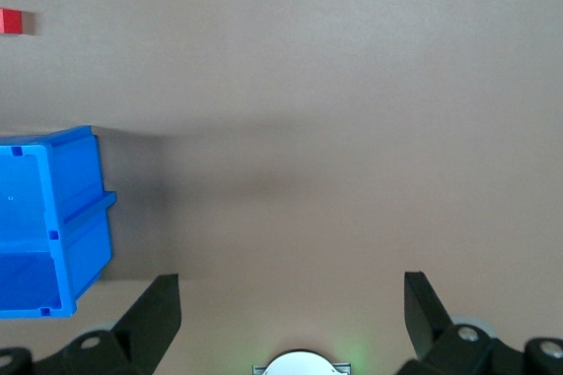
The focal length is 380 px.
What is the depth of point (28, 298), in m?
0.548
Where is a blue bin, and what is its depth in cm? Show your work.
Pixel: (55, 248)
Endpoints: (58, 132), (58, 316)
Span in pixels = 316 - 132 = 184 px
True span ≈ 25.6 cm
Depth = focal length · true span / span in pixels = 380 · 25.6 / 184 = 52.9 cm
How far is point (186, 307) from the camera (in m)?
0.695
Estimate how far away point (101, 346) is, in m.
0.101
